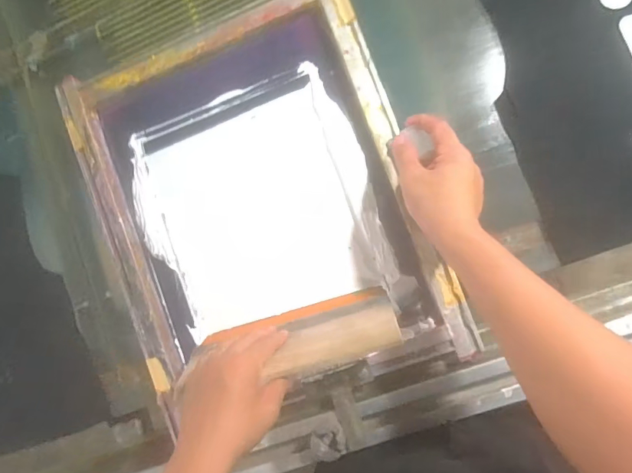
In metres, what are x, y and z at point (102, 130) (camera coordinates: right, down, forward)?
(-0.289, -0.143, 0.595)

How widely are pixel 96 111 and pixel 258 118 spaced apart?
220 millimetres

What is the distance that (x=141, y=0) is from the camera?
0.644 meters

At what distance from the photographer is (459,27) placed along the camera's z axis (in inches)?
22.83

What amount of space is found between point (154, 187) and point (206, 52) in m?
0.188

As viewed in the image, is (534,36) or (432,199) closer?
(432,199)

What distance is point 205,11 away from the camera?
61.6cm

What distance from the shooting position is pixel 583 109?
21.25 inches

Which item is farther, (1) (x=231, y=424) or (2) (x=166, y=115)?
(2) (x=166, y=115)

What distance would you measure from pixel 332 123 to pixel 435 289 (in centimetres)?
23.8

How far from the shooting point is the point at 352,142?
564mm

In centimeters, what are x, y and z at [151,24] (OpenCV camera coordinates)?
(-23.8, -30.7, 63.7)

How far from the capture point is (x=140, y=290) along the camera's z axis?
576 mm

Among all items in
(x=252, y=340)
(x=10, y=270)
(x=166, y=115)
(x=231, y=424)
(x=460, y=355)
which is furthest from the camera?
(x=10, y=270)

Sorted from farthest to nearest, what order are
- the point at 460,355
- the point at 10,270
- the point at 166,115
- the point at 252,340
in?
the point at 10,270 > the point at 166,115 > the point at 460,355 > the point at 252,340

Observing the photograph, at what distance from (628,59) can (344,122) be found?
334 mm

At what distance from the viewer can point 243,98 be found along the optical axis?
0.590 meters

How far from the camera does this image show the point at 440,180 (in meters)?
0.436

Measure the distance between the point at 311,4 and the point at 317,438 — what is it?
0.516 metres

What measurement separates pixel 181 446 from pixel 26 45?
63.4cm

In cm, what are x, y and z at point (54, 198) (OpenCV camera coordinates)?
(-39.1, -5.7, 65.6)

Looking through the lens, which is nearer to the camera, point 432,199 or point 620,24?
point 432,199

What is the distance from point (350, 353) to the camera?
456 millimetres
